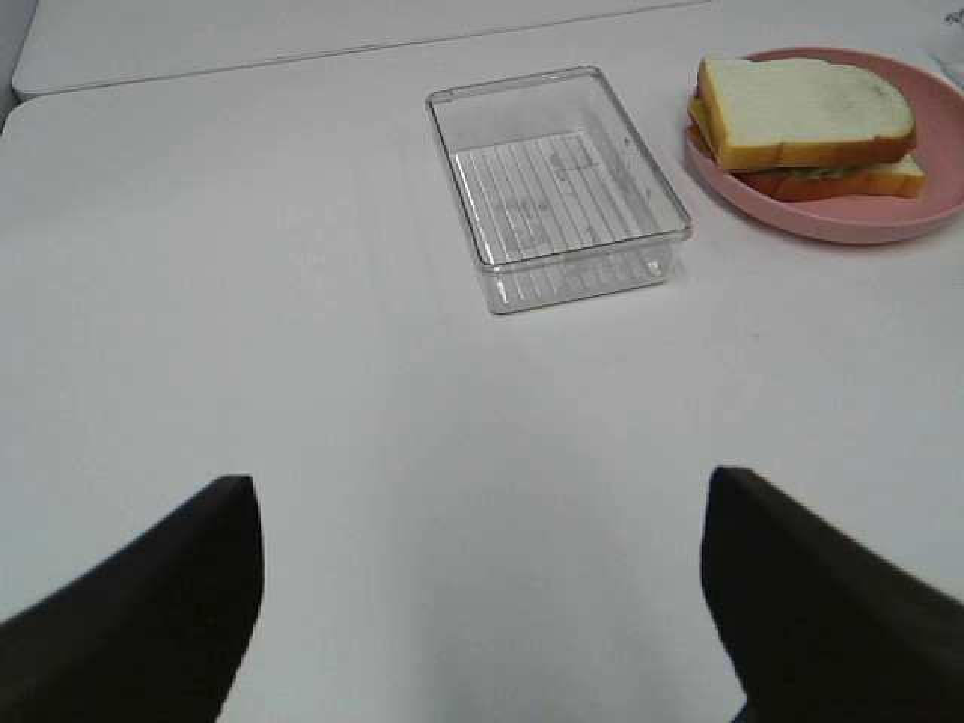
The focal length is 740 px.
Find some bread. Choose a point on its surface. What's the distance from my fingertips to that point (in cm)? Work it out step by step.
Where the fingertips would meet: at (478, 523), depth ≈ 12.1 cm
Bread: at (791, 112), depth ≈ 51.1 cm
Forward = object depth − fingertip depth = 51.1 − 12.1 = 39.0 cm
Right of the fingertips ≈ 21.3 cm
Down from the fingertips ≈ -17.9 cm
Straight-line distance = √(forward² + right² + down²) = √(39.0² + 21.3² + (-17.9)²) = 47.9 cm
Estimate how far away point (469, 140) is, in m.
0.58
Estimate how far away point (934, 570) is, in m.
0.36
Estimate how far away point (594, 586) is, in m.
0.36
